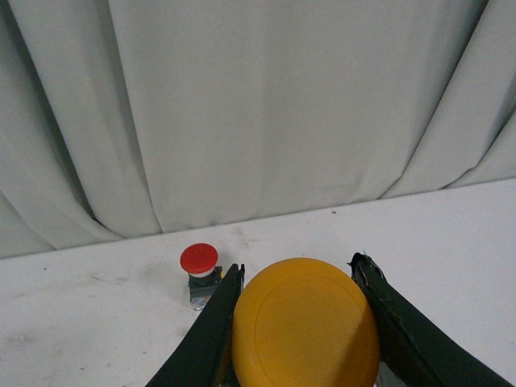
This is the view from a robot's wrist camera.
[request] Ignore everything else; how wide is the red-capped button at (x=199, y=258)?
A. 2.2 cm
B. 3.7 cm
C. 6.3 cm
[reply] B
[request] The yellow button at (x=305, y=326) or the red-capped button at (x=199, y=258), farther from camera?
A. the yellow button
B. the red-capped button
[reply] B
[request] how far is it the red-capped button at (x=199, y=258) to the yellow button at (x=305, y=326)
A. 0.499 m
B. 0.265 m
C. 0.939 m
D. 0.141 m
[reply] B
